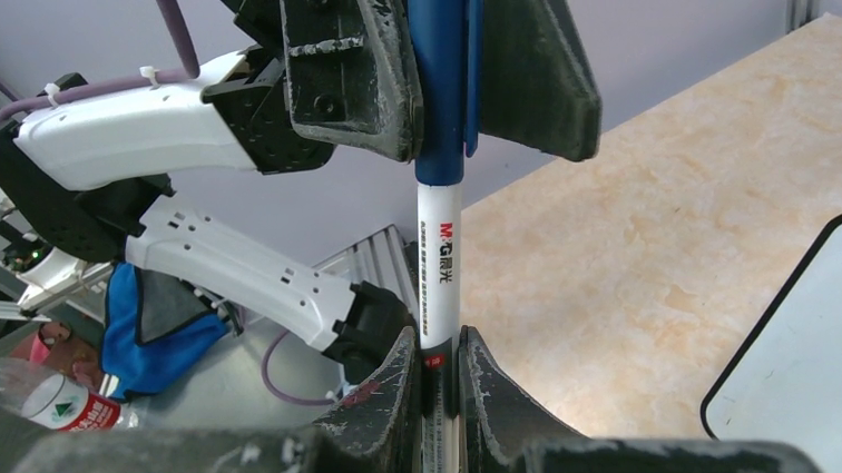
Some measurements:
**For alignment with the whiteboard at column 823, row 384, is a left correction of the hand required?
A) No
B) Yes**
A)

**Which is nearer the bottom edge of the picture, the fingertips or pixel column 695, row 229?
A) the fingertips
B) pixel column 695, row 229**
A)

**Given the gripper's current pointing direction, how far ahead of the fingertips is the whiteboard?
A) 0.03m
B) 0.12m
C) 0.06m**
C)

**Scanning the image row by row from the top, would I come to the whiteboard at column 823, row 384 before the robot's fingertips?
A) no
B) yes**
A)

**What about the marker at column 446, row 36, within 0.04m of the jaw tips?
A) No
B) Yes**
A)

